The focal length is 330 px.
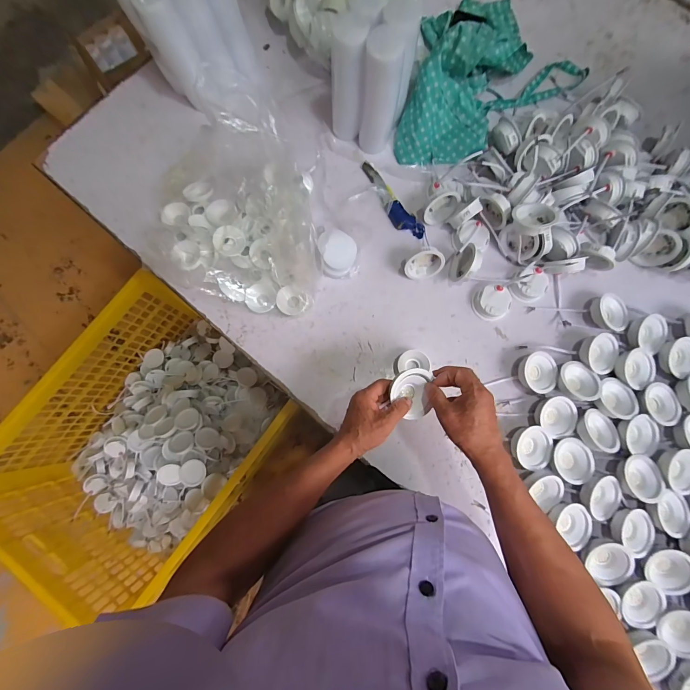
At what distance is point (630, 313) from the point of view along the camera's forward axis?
2.122 ft

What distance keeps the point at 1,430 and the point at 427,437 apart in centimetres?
124.4

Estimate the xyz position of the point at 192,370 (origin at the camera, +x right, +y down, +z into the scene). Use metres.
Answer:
(-0.582, 0.097, 1.255)

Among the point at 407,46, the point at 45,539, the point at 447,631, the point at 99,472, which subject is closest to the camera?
the point at 447,631

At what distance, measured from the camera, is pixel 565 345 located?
623 millimetres

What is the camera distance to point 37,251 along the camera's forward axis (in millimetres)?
1567

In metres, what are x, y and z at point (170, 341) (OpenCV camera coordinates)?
(-0.726, -0.016, 1.370)

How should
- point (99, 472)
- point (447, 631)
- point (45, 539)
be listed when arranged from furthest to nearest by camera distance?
point (99, 472)
point (45, 539)
point (447, 631)

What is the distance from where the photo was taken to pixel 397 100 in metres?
0.612

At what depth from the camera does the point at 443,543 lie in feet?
0.992

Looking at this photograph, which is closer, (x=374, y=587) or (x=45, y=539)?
(x=374, y=587)

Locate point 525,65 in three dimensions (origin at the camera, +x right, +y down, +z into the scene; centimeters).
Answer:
(39.3, -60.7, 71.6)

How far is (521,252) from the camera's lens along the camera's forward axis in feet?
2.090

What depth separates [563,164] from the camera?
0.625 metres

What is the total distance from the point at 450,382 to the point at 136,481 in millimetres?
1152

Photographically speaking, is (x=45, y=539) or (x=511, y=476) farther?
(x=45, y=539)

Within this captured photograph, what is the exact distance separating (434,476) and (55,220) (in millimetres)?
2005

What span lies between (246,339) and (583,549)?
2.239ft

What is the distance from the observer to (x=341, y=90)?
0.602 meters

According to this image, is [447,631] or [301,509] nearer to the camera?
[447,631]

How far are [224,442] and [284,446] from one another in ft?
1.048

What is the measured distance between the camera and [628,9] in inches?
30.10

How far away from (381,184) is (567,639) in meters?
0.721
